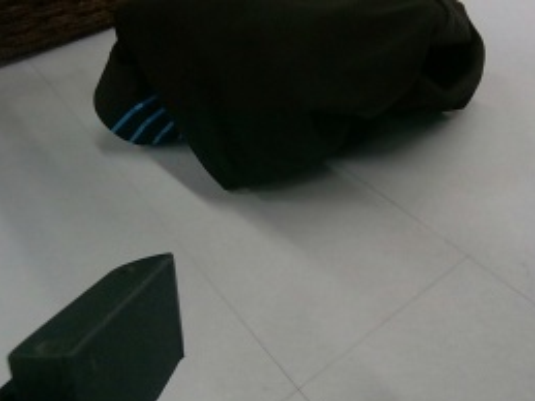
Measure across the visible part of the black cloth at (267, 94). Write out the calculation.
True span ≈ 20.7 cm
Edge pixels: (96, 94), (471, 94)
Span in pixels = 471 - 96 = 375 px
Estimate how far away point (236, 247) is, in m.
0.214
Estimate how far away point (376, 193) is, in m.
0.233
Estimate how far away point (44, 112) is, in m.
0.297
